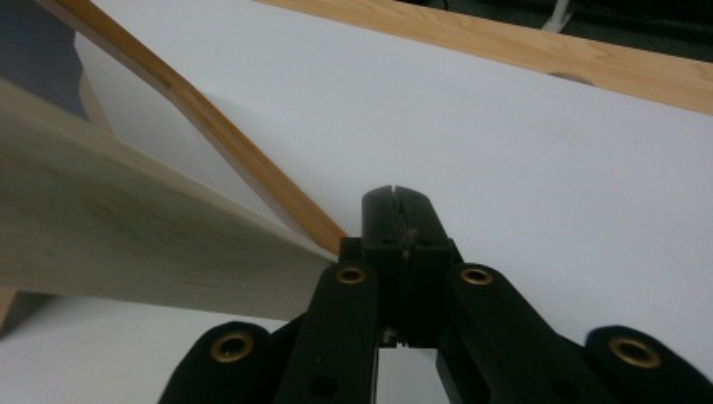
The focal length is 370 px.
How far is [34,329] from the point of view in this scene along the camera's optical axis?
18.6cm

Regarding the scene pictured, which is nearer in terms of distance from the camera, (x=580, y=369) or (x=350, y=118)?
(x=580, y=369)

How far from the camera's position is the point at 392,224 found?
0.089 metres

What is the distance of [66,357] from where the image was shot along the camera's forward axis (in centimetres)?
17.6

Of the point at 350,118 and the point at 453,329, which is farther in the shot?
the point at 350,118

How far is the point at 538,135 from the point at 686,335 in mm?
132

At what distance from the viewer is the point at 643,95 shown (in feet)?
0.927

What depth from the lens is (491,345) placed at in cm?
5.5

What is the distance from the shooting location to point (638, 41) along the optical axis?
1.357 metres

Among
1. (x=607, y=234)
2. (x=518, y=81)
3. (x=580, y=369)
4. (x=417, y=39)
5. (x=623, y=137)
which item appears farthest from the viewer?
(x=417, y=39)

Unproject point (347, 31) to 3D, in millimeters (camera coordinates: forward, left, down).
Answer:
(343, 8, -160)

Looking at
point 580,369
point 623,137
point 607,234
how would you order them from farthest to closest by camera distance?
point 623,137, point 607,234, point 580,369

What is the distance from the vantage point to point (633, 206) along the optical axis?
0.200m

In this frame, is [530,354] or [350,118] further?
[350,118]

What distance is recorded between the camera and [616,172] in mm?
215

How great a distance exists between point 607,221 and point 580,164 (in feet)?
0.138

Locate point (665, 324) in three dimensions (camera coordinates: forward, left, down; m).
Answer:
(0.162, -0.138, 0.055)

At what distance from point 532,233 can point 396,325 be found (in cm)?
14.2

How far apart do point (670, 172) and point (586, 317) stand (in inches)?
4.50

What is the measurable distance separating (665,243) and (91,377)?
0.945ft

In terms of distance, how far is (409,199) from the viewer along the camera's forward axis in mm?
106

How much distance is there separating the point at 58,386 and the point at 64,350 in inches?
0.65

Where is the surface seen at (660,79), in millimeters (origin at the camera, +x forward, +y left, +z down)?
(292, -245, -98)
